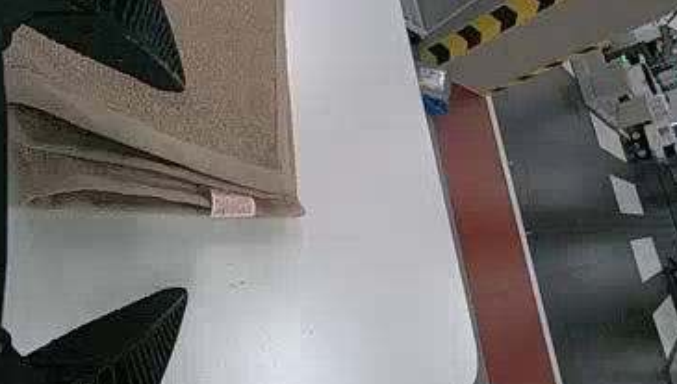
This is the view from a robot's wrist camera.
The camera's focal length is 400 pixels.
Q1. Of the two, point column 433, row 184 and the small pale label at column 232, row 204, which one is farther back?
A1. point column 433, row 184

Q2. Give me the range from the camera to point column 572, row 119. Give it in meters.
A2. 4.787

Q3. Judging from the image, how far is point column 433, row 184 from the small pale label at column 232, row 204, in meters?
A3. 0.262

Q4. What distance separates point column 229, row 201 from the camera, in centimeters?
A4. 24.9

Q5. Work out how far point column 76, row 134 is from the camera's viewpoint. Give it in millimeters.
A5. 203

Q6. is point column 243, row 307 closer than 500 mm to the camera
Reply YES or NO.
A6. YES

